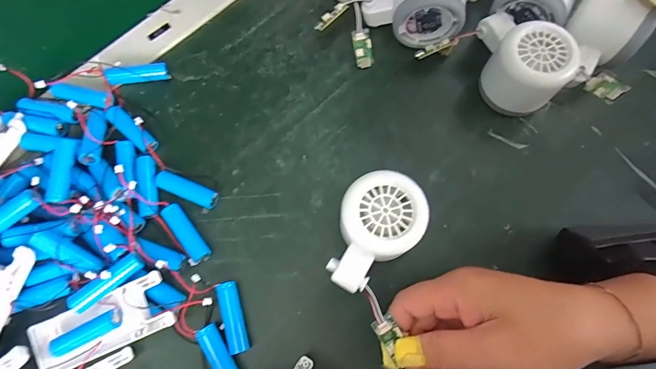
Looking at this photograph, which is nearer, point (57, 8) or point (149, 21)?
point (149, 21)

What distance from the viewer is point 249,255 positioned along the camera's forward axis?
0.29m

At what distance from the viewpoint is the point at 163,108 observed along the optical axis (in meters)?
0.32

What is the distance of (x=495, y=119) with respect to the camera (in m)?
0.32

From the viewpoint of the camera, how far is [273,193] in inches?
11.91

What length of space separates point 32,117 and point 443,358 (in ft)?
1.19

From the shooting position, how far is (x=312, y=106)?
0.32 m

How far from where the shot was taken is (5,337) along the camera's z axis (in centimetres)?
26.2

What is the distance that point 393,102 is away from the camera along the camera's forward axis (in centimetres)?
32.0

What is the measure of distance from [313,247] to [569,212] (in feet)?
0.67

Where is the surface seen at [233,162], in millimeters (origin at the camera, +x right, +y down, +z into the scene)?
(-81, -19, 308)

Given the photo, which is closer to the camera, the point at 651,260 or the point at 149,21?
the point at 651,260

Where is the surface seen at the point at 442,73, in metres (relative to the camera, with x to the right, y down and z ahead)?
(0.104, -0.100, 0.328)

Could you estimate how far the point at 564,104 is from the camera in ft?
1.03

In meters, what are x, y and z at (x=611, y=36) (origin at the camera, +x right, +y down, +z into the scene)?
(0.225, -0.117, 0.287)

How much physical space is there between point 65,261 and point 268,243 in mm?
143

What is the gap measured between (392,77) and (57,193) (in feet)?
0.95

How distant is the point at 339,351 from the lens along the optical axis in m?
0.27

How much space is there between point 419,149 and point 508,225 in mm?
93

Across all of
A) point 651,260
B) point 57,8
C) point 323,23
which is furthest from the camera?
point 57,8

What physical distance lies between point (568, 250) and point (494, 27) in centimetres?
18.5

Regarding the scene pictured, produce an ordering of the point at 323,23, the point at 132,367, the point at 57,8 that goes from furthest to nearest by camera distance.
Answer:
the point at 57,8 > the point at 323,23 > the point at 132,367
